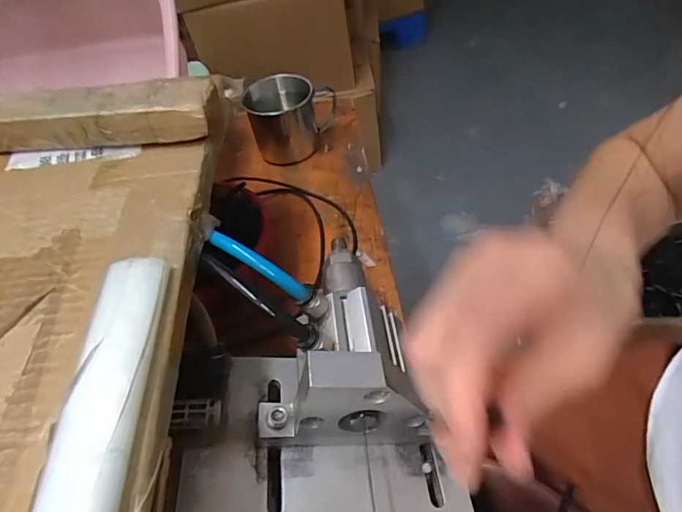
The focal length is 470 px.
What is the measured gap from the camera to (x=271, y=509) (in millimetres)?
238

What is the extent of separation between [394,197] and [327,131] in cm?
101.4

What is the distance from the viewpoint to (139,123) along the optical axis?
0.931 ft

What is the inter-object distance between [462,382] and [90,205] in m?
0.224

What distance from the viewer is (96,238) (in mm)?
244

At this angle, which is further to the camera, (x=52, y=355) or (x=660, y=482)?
(x=660, y=482)

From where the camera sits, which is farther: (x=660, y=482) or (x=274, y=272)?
(x=660, y=482)

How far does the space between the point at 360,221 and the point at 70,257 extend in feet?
0.837

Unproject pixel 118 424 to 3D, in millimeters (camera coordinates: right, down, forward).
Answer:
(-79, 60, 165)

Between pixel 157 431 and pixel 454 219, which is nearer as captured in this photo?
pixel 157 431

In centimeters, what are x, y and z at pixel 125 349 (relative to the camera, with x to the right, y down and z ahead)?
(-8.5, 3.7, 18.4)

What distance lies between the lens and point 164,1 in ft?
1.463

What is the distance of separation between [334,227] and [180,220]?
0.208 meters

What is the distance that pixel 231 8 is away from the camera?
120.1cm

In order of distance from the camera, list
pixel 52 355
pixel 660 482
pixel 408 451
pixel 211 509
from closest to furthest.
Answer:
1. pixel 52 355
2. pixel 211 509
3. pixel 408 451
4. pixel 660 482

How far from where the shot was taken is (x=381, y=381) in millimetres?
226

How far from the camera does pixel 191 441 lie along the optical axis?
9.82 inches

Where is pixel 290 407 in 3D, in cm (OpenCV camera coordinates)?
(-2.9, 8.7, 26.6)

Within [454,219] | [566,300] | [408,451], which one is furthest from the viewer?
[454,219]

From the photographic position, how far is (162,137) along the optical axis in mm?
290

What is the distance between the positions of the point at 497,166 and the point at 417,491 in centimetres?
168.0

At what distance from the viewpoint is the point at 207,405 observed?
0.810 ft

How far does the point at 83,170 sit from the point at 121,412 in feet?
0.590
